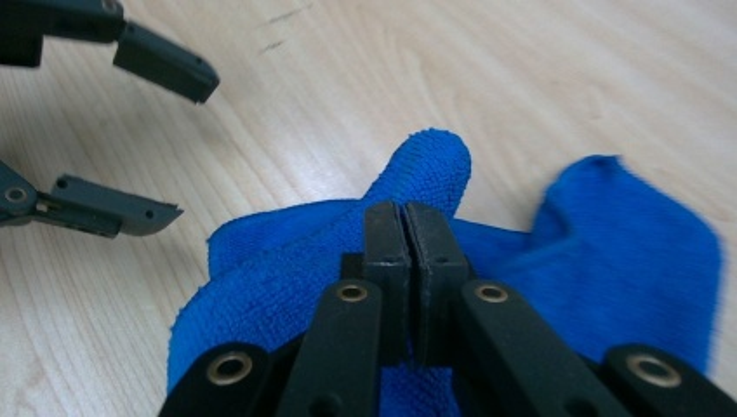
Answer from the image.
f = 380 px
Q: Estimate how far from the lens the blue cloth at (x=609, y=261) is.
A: 16.1 centimeters
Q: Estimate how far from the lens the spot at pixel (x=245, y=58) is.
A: 22.2 centimeters
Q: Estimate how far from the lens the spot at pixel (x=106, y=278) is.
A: 16.3 centimeters
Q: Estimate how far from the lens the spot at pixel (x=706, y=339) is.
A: 14.6 centimeters
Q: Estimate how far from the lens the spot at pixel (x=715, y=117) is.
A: 19.8 centimeters
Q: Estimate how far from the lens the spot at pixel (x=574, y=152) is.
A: 18.9 centimeters
